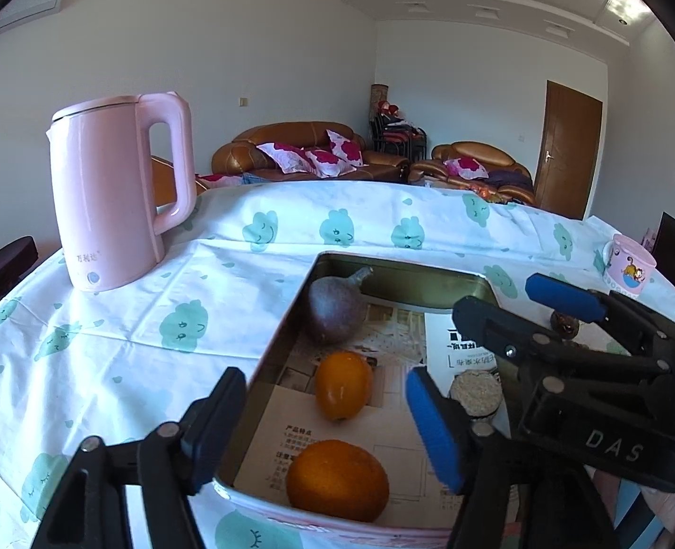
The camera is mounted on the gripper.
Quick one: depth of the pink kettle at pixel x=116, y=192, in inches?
9.2

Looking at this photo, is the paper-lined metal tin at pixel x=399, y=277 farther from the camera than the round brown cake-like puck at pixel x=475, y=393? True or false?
True

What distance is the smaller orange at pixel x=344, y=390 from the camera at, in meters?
0.147

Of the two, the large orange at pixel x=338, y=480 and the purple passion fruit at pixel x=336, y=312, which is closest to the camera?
large orange

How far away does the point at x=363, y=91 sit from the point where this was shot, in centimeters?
367.8

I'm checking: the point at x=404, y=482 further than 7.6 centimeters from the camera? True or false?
True

